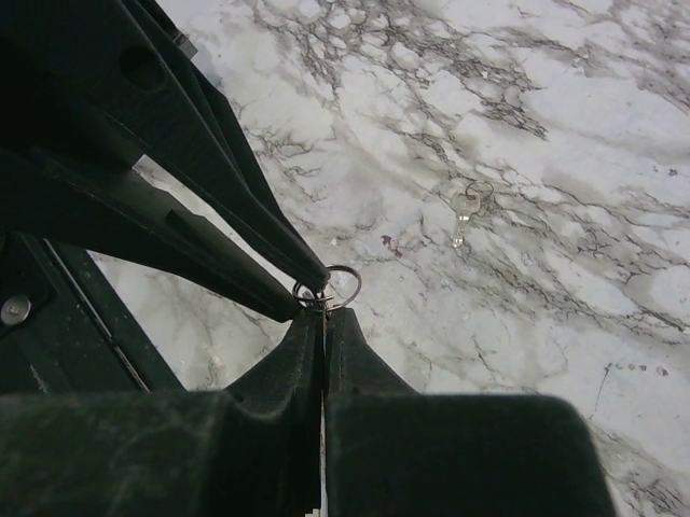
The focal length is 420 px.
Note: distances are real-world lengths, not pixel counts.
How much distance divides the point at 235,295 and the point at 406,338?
23.0cm

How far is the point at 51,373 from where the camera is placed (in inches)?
14.59

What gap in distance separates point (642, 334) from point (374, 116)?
0.961ft

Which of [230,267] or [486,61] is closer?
[230,267]

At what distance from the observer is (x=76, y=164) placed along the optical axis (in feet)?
0.32

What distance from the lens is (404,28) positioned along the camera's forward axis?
44.5 centimetres

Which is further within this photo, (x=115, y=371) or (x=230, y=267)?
(x=115, y=371)

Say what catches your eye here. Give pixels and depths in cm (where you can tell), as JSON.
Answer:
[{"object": "keyring", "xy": [341, 287]}, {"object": "loose key", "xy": [463, 217], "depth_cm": 36.3}]

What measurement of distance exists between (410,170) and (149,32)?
0.30 meters

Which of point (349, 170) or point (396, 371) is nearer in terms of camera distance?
point (396, 371)

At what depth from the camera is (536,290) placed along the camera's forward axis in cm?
33.3

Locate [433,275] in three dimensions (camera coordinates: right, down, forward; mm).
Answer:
(71, 11, 350)

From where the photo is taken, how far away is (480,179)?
37.3 centimetres

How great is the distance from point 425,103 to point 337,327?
0.35 m

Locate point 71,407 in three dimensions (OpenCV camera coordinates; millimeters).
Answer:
(-22, 11, 32)

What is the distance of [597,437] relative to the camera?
292 mm

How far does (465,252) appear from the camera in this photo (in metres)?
0.35

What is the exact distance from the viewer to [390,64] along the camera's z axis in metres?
0.43
